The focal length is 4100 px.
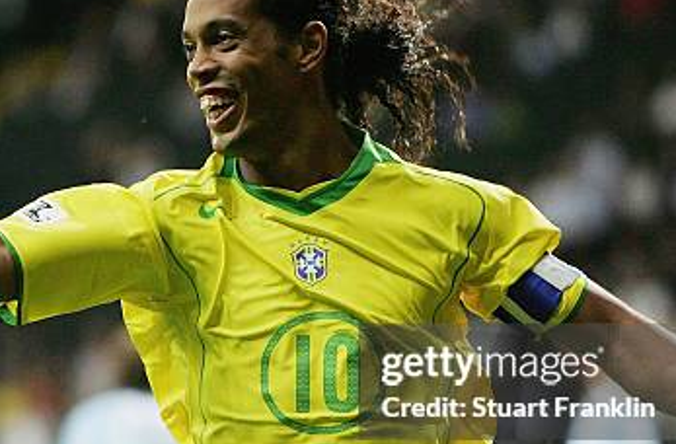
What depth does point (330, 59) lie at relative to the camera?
26.7 feet

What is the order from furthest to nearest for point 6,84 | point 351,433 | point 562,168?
point 6,84 > point 562,168 > point 351,433

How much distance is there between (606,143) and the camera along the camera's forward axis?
77.4 ft

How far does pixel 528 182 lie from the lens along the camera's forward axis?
904 inches

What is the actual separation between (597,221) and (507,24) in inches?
128

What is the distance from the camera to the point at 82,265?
7417 mm

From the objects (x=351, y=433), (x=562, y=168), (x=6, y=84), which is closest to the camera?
(x=351, y=433)

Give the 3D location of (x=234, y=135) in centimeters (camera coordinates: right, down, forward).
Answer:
(-19, -16, 769)

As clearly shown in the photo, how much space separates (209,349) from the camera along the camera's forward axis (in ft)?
25.1

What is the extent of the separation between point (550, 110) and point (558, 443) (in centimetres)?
1232

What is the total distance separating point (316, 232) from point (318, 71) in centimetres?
49

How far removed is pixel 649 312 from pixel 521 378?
11.2 metres

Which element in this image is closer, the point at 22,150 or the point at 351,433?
the point at 351,433

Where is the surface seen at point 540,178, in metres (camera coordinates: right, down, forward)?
(1.14, -0.25, 23.16)

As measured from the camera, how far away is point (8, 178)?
75.8ft

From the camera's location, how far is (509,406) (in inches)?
338

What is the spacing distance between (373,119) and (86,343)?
372 inches

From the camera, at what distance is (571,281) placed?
7788 mm

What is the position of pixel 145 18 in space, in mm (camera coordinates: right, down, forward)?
(-1269, -1340, 26973)

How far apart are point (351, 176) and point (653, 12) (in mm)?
18108

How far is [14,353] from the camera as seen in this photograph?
61.6ft

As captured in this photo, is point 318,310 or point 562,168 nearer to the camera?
point 318,310

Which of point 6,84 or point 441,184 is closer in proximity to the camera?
point 441,184
